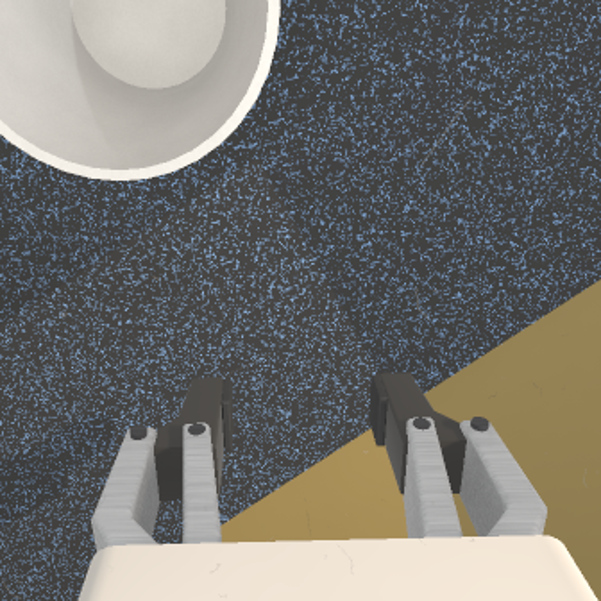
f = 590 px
Please report the distance between the lens and the spot at pixel (195, 315). [centimeters]
26.9 cm

How far away does the spot at pixel (274, 415) sit from the point where this was shot (centimeters)?
29.7 cm

closest to cam between the spot at pixel (414, 262) and the spot at pixel (136, 174)?
The spot at pixel (136, 174)

How far does the camera sit from the spot at pixel (396, 369) (centimeters)?
29.0 cm

The spot at pixel (555, 371) closer than the spot at pixel (152, 444)?
No

Now find how far the spot at pixel (414, 262) is from the spot at pixel (195, 315). [centimeters]
10.1 cm

How far does the spot at pixel (555, 371) sit from the spot at pixel (274, 415) (centimeters)?
14.0 cm

Judging from the image, how far is the spot at pixel (136, 174) from the spot at pixel (396, 369) (centimeters)?
17.1 cm

